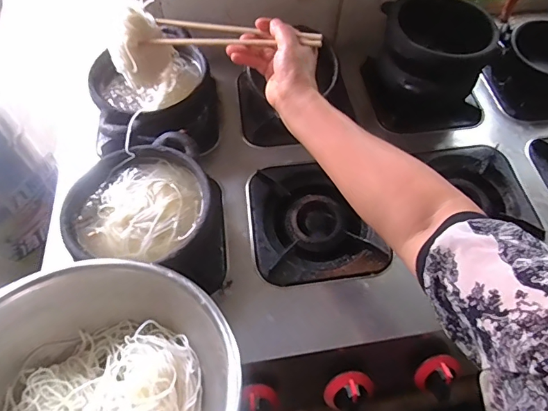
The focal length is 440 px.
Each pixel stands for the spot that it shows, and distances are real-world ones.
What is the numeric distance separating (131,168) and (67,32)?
570 millimetres

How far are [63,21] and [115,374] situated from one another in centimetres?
82.4

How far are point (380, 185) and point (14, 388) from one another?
0.406 metres

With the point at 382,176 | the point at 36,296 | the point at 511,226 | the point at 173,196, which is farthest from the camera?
the point at 173,196

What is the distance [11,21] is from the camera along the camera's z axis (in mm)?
2333

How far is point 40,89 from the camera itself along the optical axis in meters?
0.972

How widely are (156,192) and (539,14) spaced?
92.8 cm

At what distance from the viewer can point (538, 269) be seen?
277 millimetres

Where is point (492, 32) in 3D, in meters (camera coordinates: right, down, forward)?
(0.339, -0.268, 0.626)

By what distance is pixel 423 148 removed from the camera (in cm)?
67.4

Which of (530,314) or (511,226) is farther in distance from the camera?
(511,226)

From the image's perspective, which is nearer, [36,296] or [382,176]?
[382,176]

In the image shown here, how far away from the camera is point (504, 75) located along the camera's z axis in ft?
2.516

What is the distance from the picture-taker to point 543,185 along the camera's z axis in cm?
63.5

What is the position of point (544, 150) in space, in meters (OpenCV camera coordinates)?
(0.432, -0.089, 0.660)

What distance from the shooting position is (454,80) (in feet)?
2.043

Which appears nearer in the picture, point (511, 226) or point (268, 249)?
point (511, 226)

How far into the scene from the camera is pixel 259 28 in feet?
1.742

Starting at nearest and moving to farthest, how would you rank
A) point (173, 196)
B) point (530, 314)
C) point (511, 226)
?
point (530, 314) → point (511, 226) → point (173, 196)

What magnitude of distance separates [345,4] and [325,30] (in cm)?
5.8

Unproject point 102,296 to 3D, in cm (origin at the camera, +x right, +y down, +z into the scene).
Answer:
(-17.7, 9.1, 49.2)

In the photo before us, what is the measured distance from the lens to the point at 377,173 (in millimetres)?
419

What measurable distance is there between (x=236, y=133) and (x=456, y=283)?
45.3cm
